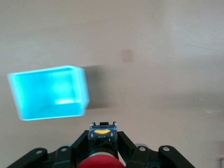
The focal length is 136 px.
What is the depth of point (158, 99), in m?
0.337
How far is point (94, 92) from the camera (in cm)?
34.8
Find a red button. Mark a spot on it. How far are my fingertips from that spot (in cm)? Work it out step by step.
Where the fingertips would meet: at (104, 136), depth ~ 16.4 cm
Red button: at (101, 162), depth ~ 9.1 cm
Forward = object depth - fingertip depth = 9.1 - 16.4 = -7.3 cm
Right of the fingertips ~ 0.3 cm
Down from the fingertips ~ -1.0 cm
Total distance = sqrt(forward**2 + right**2 + down**2) = sqrt((-7.3)**2 + 0.3**2 + (-1.0)**2) = 7.4 cm
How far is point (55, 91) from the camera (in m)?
0.357
